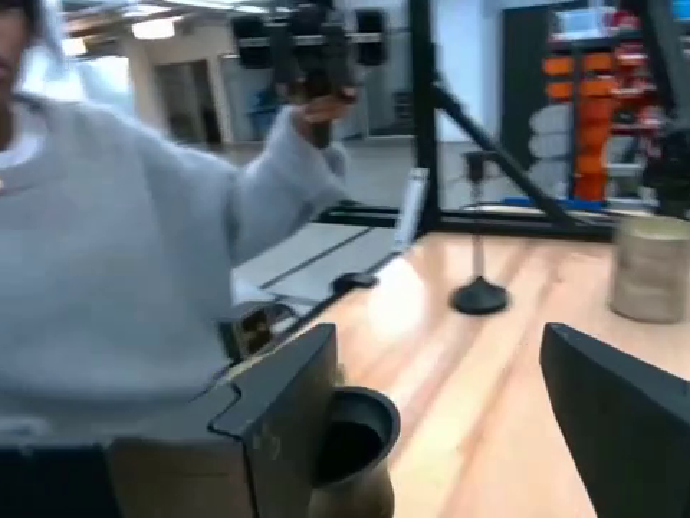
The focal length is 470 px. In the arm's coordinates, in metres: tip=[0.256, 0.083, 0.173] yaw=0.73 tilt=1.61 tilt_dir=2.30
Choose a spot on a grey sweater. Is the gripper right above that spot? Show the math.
Grey sweater: at (88, 246)
Where the gripper would land: below the picture
Offset right in the picture ≈ -0.276 m
Offset up in the picture ≈ 0.284 m
Picture right, in the arm's axes = (cos(yaw), sin(yaw)) = (cos(0.73), sin(0.73)) = (0.745, 0.667)
Picture up, in the arm's axes = (-sin(yaw), cos(yaw)) = (-0.667, 0.745)
Move = offset right × picture right + offset up × picture up = -0.276 × (0.745, 0.667) + 0.284 × (-0.667, 0.745) = (-0.395, 0.027) m
Target = tip + move = (0.256, 0.083) + (-0.395, 0.027) = (-0.139, 0.110) m
Distance to move = √((-0.395)² + 0.027²) = 0.396 m
Lined up (within 0.02 m)? 0.396 ≥ 0.02, so no
